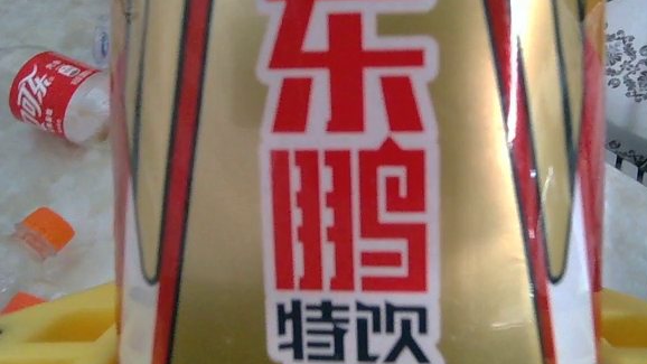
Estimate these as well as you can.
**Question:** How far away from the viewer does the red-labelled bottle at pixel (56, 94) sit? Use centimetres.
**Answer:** 32.8 cm.

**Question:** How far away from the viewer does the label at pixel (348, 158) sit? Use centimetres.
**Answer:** 5.4 cm.

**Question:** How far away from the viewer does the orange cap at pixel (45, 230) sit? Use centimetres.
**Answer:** 28.1 cm.

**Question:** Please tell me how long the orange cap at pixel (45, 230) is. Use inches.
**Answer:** 1.2 in.

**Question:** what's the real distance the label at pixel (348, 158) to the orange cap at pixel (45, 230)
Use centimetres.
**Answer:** 30.7 cm.

